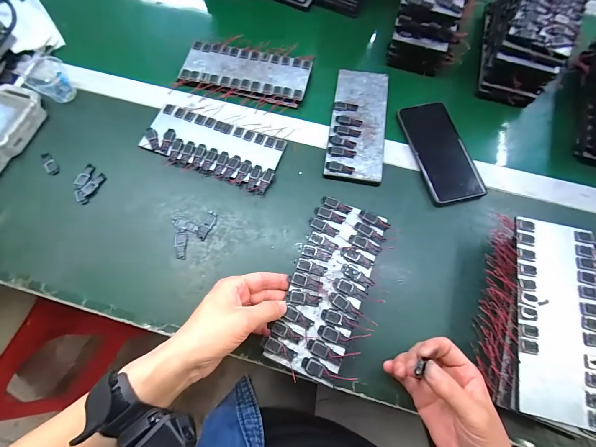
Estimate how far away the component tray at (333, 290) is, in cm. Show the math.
Edges: (367, 211), (303, 375)
Physical span ~ 20.2 cm
Apparent span = sqrt((367 - 303)**2 + (375 - 211)**2) = 176 px
Focal length ~ 300 px
Distance = focal length * physical span / apparent span = 300 * 20.2 / 176 = 34.4 cm
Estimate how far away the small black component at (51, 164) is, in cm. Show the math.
Edges: (42, 153), (56, 174)
Physical span ~ 3.6 cm
Apparent span = sqrt((56 - 42)**2 + (174 - 153)**2) = 25 px
Distance = focal length * physical span / apparent span = 300 * 3.6 / 25 = 43.2 cm
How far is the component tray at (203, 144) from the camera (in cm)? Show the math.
Edges: (145, 130), (274, 177)
Physical span ~ 20.2 cm
Apparent span = sqrt((274 - 145)**2 + (177 - 130)**2) = 137 px
Distance = focal length * physical span / apparent span = 300 * 20.2 / 137 = 44.2 cm
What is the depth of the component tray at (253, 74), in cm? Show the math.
Edges: (185, 58), (307, 84)
Physical span ~ 19.9 cm
Apparent span = sqrt((307 - 185)**2 + (84 - 58)**2) = 125 px
Distance = focal length * physical span / apparent span = 300 * 19.9 / 125 = 47.8 cm
